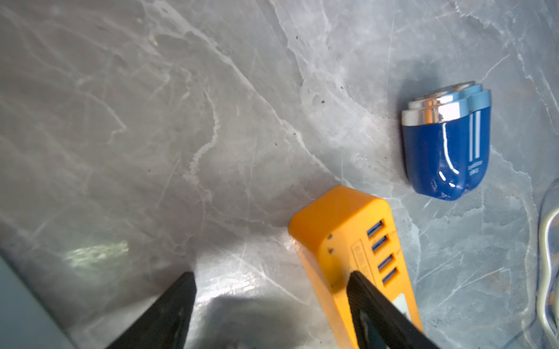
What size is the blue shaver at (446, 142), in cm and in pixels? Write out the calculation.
Physical size ≈ 6.7 cm
Edges: (446, 87), (446, 199)
Size in the image = 199 - 87 = 112 px
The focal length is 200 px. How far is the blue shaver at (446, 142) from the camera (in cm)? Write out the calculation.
Distance = focal length × physical size / size in the image = 200 × 6.7 / 112 = 12.0 cm
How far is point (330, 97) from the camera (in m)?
0.119
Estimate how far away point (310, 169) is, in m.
0.120
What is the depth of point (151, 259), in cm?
9.4
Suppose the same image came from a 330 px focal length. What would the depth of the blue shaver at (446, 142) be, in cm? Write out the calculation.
Distance = focal length × physical size / size in the image = 330 × 6.7 / 112 = 19.7 cm
